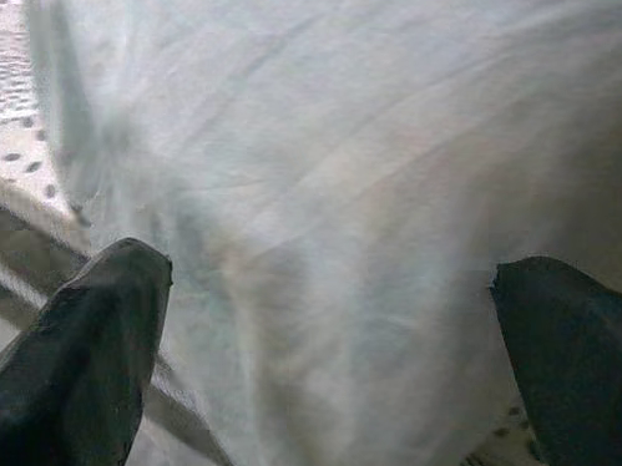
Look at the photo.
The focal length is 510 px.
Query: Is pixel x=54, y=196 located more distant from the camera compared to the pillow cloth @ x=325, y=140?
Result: yes
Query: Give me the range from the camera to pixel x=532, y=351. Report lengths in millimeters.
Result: I'd estimate 89 millimeters.
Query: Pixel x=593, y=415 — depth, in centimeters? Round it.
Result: I'd estimate 7 centimeters.
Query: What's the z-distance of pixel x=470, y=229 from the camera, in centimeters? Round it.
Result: Approximately 10 centimeters.
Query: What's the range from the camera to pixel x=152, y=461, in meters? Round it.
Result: That's 0.60 meters.
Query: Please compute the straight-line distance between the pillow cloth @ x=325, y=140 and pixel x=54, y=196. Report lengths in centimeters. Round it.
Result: Just about 20 centimeters.
